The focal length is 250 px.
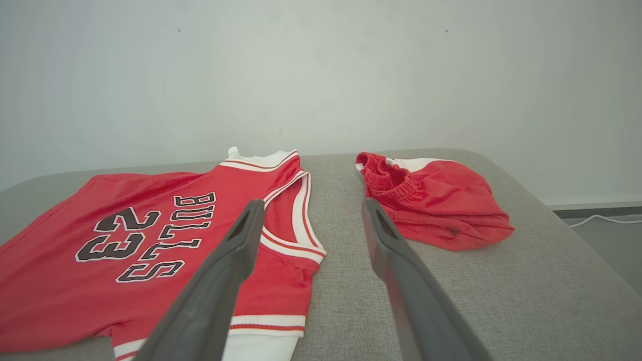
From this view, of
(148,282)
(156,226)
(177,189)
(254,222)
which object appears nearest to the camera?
(254,222)

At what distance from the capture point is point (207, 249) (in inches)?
10.96

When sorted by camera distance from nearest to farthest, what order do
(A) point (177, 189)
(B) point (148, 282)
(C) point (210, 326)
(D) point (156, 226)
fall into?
1. (C) point (210, 326)
2. (B) point (148, 282)
3. (D) point (156, 226)
4. (A) point (177, 189)

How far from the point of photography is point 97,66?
55.1 cm

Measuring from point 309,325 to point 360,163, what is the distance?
239mm

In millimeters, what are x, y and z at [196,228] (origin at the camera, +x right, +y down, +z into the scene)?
(-154, 62, 308)

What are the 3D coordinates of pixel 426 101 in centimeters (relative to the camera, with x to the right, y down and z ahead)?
(25.4, -18.4, 57.8)

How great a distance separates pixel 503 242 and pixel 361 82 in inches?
16.56

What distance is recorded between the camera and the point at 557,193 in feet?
2.317

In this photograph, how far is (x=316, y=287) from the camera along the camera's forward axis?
24.2cm

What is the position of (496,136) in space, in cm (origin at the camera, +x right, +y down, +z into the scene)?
(45.6, -10.9, 61.9)

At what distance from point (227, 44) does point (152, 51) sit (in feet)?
0.566

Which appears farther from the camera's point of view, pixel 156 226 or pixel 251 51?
pixel 251 51

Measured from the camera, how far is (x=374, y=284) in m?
0.241

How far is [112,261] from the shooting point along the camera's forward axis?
275 mm

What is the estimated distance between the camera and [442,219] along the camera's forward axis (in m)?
0.271

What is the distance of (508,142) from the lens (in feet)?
2.058

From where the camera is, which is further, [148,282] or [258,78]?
[258,78]

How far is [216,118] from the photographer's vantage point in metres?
0.610

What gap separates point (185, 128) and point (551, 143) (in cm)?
95.4

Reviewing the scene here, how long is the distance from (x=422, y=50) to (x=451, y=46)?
0.202ft

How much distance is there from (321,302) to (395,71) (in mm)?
503
